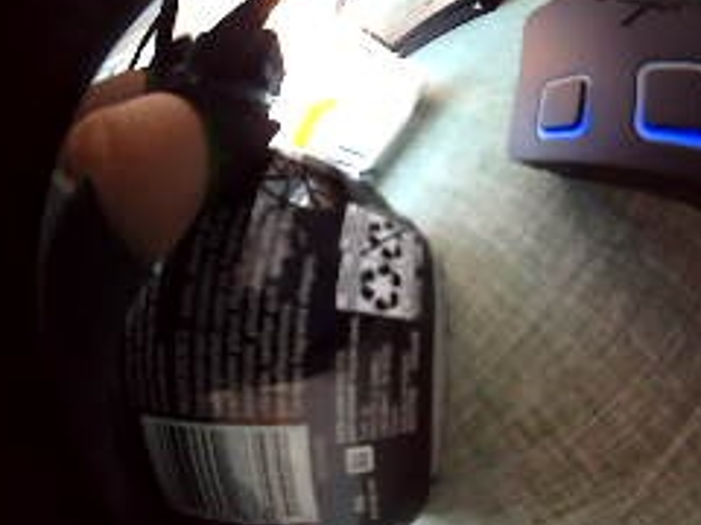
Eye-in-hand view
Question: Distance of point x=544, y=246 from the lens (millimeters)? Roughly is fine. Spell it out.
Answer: Forty-one millimetres

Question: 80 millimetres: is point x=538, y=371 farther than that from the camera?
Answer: No

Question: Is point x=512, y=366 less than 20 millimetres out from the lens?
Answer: No

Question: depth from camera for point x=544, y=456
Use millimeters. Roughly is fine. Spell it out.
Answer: Twenty-seven millimetres

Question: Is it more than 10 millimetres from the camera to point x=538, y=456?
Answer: Yes

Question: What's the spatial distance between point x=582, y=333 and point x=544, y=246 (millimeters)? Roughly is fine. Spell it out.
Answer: Twenty-two millimetres

